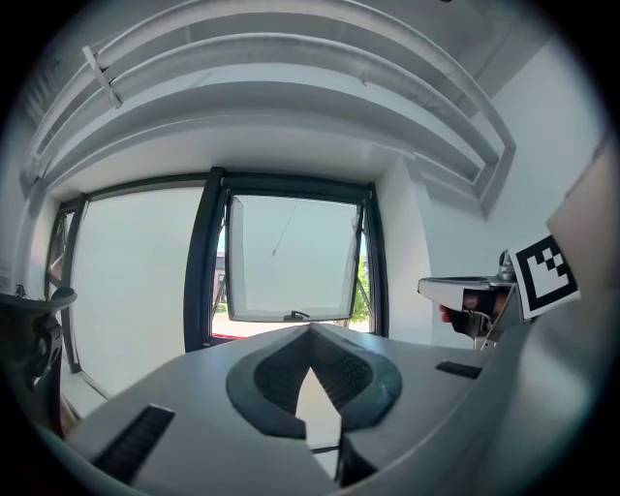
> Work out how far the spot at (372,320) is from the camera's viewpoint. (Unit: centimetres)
70 cm from the camera.
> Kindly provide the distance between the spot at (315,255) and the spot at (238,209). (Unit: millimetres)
The distance is about 542 mm.
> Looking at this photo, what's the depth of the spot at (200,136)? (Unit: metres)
The camera is 0.47 m from the spot at (200,136).
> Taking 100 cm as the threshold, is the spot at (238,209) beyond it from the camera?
no
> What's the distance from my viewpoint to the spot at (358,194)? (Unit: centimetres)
Maybe 81 cm.
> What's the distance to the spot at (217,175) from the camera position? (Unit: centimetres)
About 66 cm.
